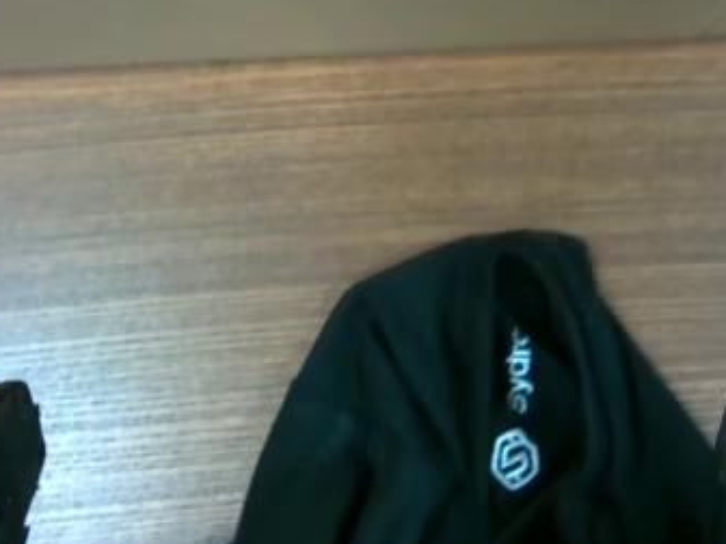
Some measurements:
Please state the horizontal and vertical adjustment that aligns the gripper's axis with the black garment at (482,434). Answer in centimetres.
You'd move 3.5 centimetres right and 12.2 centimetres down.
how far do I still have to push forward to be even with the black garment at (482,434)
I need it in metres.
0.111 metres more.
